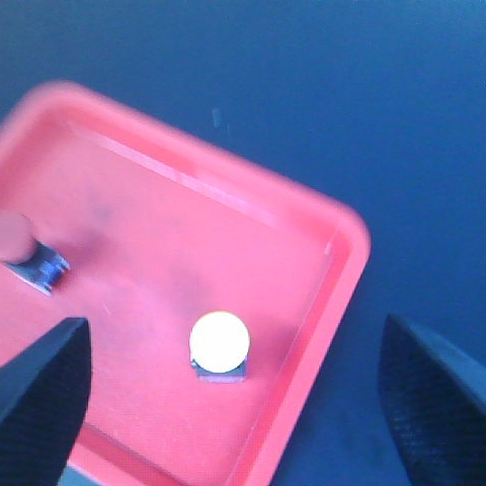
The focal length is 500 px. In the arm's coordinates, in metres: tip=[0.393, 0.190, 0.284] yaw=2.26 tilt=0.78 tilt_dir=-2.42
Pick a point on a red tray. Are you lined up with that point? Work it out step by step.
Red tray: pixel (172, 230)
Going straight down, the gripper lands at: (236, 417)
Gap right in the picture ≈ -0.061 m
Gap up in the picture ≈ 0.160 m
Picture right, in the arm's axes = (cos(yaw), sin(yaw)) = (cos(2.26), sin(2.26)) = (-0.636, 0.772)
Picture up, in the arm's axes = (-sin(yaw), cos(yaw)) = (-0.772, -0.636)
Move = gap right × picture right + gap up × picture up = -0.061 × (-0.636, 0.772) + 0.160 × (-0.772, -0.636) = (-0.085, -0.149) m
New position = tip + move = (0.393, 0.190) + (-0.085, -0.149) = (0.308, 0.041) m
Length of the move = √((-0.085)² + (-0.149)²) = 0.172 m
Lined up (within 0.02 m)? 0.172 ≥ 0.02, so no
